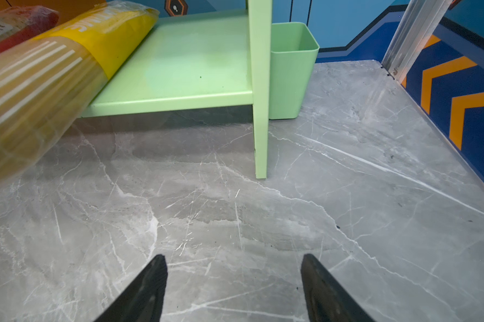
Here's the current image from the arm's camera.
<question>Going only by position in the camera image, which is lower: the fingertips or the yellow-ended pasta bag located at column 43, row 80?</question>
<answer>the fingertips</answer>
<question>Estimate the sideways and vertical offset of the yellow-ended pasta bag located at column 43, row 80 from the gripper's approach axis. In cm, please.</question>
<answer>left: 12.4, up: 7.6</answer>
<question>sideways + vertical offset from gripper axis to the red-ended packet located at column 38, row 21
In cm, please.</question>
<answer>left: 26.3, up: 13.1</answer>
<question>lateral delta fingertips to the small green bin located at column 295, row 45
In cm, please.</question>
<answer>right: 9.5</answer>
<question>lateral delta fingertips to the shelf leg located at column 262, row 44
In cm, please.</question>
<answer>right: 1.8</answer>
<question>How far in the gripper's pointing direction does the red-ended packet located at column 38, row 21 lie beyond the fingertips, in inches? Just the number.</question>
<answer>9.5</answer>
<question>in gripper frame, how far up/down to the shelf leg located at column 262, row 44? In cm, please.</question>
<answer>up: 9.5</answer>
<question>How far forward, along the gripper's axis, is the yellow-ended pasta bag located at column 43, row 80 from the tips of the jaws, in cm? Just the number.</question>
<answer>6.9</answer>
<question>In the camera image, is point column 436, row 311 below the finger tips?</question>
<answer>yes</answer>
